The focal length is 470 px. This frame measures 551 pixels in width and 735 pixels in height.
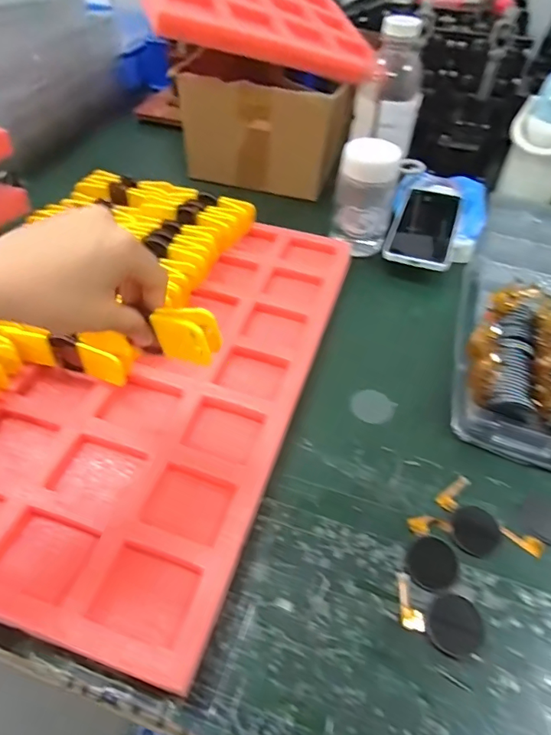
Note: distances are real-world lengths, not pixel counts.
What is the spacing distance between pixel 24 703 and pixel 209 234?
3.296 ft

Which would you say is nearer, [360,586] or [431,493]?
[360,586]

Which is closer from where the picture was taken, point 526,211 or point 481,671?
point 481,671

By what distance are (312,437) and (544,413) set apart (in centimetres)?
20.5

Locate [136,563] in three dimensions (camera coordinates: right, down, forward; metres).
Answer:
(-0.098, 0.138, 0.334)

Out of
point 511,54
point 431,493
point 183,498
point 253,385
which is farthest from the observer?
point 511,54

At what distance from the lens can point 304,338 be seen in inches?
19.16

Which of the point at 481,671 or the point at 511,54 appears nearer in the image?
the point at 481,671

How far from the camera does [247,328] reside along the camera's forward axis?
0.494 metres

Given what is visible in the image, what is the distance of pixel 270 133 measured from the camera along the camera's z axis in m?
0.661

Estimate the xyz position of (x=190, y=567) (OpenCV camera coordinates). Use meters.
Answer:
(-0.060, 0.141, 0.335)

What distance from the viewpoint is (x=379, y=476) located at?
0.409 meters

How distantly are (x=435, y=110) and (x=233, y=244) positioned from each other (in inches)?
15.92

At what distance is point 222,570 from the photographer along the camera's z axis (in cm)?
33.9

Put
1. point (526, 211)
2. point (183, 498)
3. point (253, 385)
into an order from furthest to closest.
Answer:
point (526, 211), point (253, 385), point (183, 498)

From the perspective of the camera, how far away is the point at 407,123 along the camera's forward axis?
0.612 meters

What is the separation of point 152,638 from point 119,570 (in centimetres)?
5.2

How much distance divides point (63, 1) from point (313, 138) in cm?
51.9

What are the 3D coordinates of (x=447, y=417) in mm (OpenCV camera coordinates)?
(166, 48, 456)

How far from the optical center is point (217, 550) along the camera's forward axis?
1.128 ft

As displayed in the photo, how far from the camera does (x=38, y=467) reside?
0.380 m

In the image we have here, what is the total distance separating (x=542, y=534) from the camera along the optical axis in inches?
15.07

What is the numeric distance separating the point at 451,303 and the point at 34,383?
467mm
